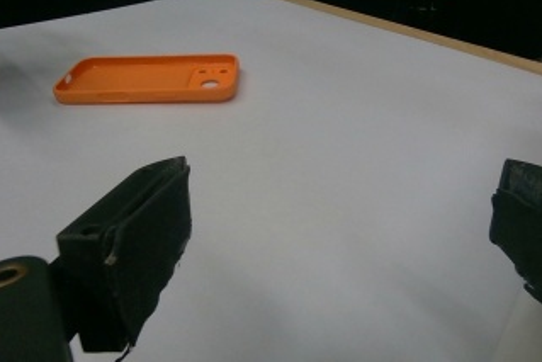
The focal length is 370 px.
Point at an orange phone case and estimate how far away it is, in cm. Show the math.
Pixel: (187, 77)
Edge pixels: (60, 81), (236, 77)
Size in pixels = √((236 - 60)² + (81 - 77)²) = 176 px
Physical size ≈ 15.5 cm
Distance from the camera = focal length · physical size / size in pixels = 370 · 15.5 / 176 = 32.6 cm
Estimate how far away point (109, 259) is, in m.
0.060
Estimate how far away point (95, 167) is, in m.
0.247
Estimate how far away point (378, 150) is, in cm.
27.3
